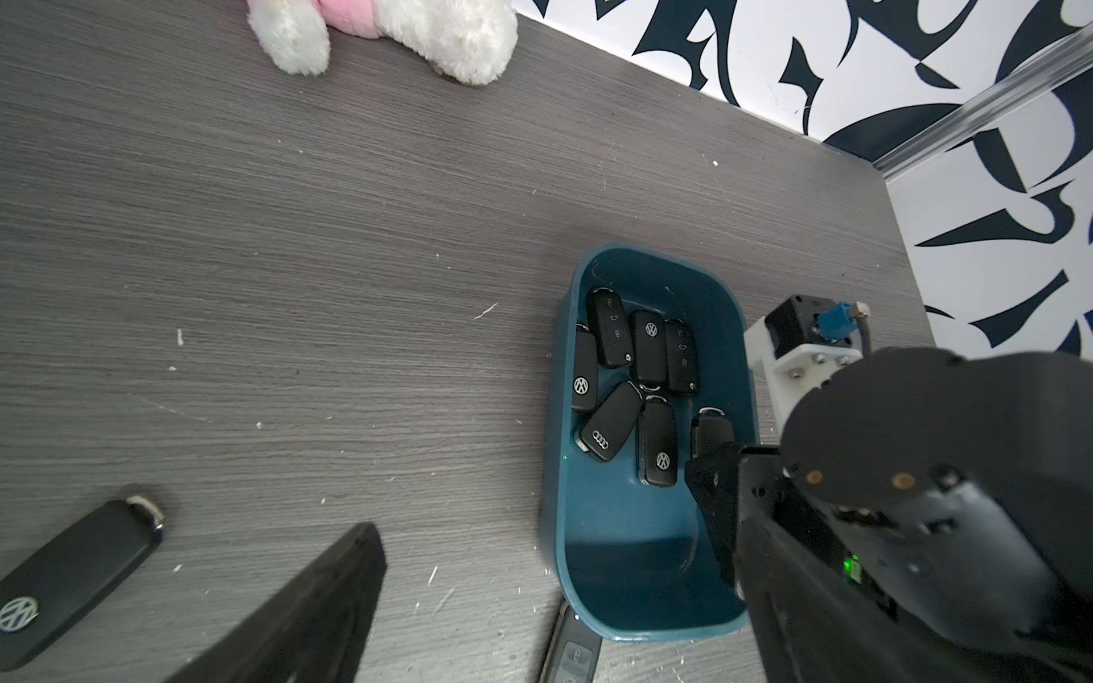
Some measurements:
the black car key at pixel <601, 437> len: 6.7 centimetres
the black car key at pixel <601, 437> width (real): 3.3 centimetres
